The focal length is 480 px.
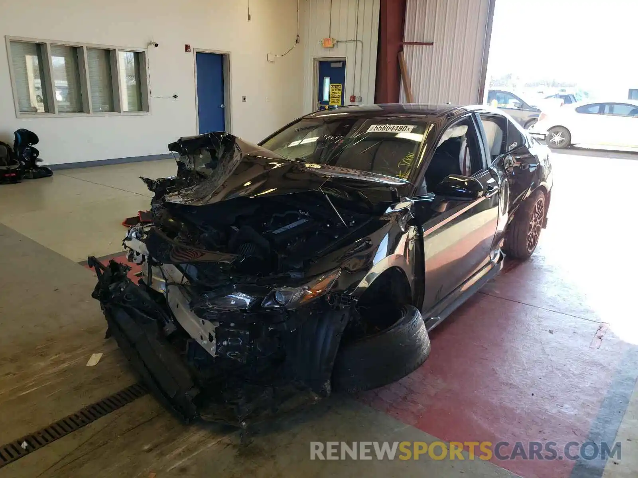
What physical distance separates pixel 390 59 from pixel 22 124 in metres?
8.05

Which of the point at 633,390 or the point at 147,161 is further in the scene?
the point at 147,161

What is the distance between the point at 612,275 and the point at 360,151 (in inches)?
117

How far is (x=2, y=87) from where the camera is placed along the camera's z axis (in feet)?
27.2

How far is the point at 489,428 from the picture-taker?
2357 millimetres

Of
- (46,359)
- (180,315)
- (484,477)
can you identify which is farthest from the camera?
(46,359)

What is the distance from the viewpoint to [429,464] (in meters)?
2.12

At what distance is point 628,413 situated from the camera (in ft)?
8.16

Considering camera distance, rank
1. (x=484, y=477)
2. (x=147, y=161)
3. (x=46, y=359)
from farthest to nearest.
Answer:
1. (x=147, y=161)
2. (x=46, y=359)
3. (x=484, y=477)

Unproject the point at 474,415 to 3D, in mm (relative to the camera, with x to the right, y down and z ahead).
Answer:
(803, 909, 2451)

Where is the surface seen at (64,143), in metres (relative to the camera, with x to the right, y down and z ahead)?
(-4.97, -1.86, 9.28)

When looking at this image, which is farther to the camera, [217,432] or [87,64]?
[87,64]

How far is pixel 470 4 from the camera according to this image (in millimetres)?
10484

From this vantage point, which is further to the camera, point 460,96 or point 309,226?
point 460,96

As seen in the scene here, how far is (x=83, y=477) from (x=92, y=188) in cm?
661

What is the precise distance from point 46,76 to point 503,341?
30.5 feet

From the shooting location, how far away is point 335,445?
221cm

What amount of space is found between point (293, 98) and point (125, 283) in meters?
11.7

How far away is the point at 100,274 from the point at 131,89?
8525 mm

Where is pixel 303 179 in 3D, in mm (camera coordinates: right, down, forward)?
(-75, -287, 2275)

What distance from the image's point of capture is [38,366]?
9.16 ft

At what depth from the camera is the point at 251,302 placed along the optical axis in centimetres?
199

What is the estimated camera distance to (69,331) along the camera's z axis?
317 cm
